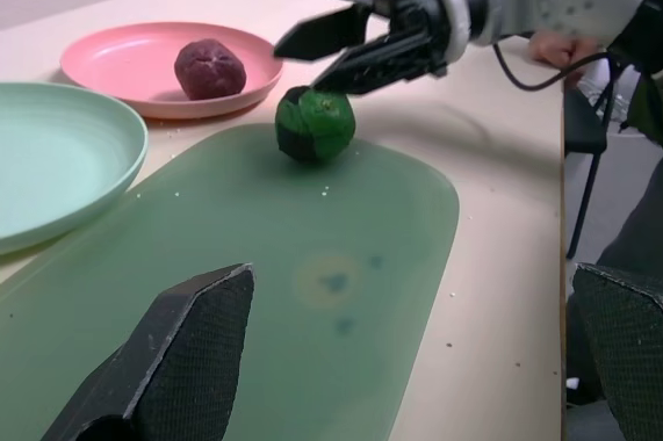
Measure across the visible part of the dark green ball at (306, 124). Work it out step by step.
Physical span ≈ 5.5 cm
Endpoints: (275, 124), (354, 124)
Span in pixels = 354 - 275 = 79 px
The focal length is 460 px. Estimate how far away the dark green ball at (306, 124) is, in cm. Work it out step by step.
Depth = focal length * physical span / span in pixels = 460 * 5.5 / 79 = 32.0 cm
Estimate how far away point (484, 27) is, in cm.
32.4
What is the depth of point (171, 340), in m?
0.065
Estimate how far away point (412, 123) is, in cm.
42.1
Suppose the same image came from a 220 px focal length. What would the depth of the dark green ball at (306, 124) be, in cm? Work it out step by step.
Depth = focal length * physical span / span in pixels = 220 * 5.5 / 79 = 15.3 cm
